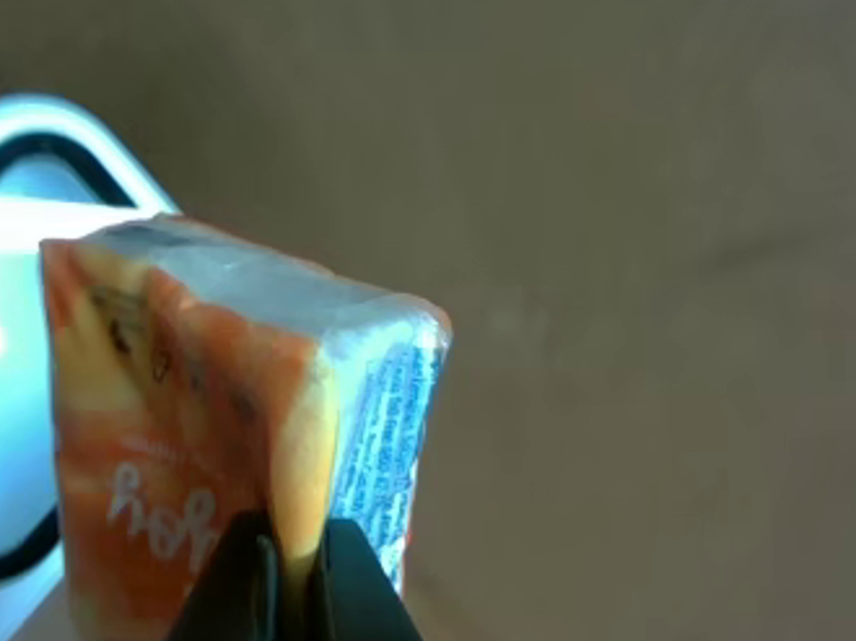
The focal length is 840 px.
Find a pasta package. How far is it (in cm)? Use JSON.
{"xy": [247, 369], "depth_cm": 9.0}
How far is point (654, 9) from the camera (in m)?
0.191
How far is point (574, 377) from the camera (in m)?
0.269
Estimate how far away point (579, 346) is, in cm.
26.0
